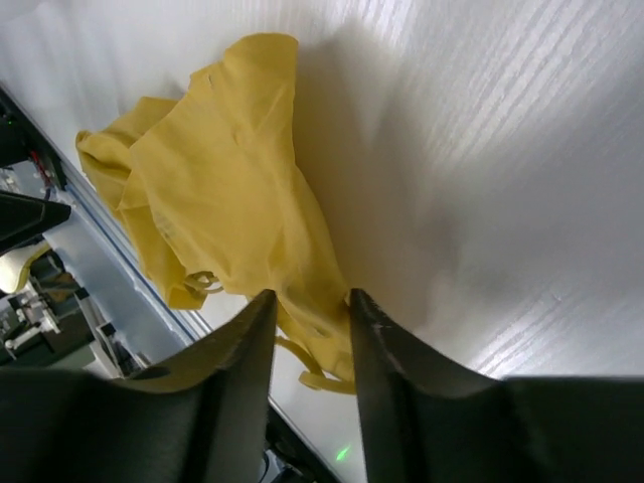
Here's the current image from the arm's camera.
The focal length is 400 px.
For this image, determine the depth of the point at 469,47. I need it in m. Just the number.
0.107
Need to know if the point at 596,147 is further from the camera than the point at 149,432. (yes/no)
Yes
I need the actual distance from the point at 327,79 to the point at 149,432, not the on-screen one. I need it in m. Just the number.
0.133
The point at 327,79 — depth? I need it in m. Just the number.
0.147
Find which of the point at 216,218 and the point at 601,44 lies farther from the camera.
point at 216,218
I need to know: is the point at 422,57 over 0.085 m from the camera? (yes/no)
Yes
